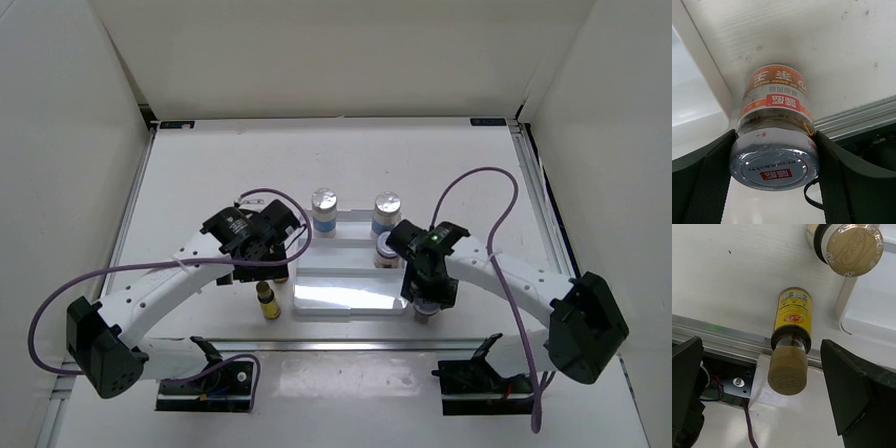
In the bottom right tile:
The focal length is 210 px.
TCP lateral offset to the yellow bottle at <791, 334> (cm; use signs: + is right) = 2.5
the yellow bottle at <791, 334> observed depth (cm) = 18.1
